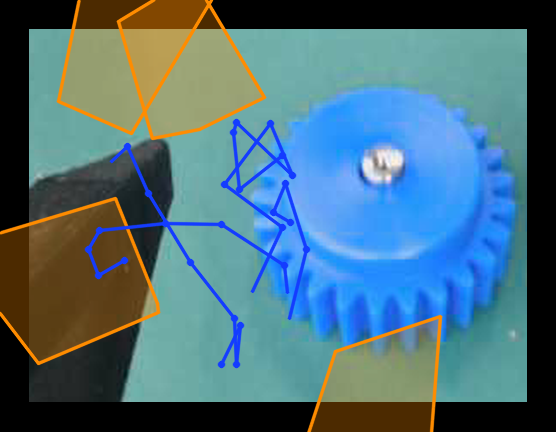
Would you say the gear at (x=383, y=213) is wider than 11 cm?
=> Nope
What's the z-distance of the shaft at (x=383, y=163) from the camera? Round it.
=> About 32 cm
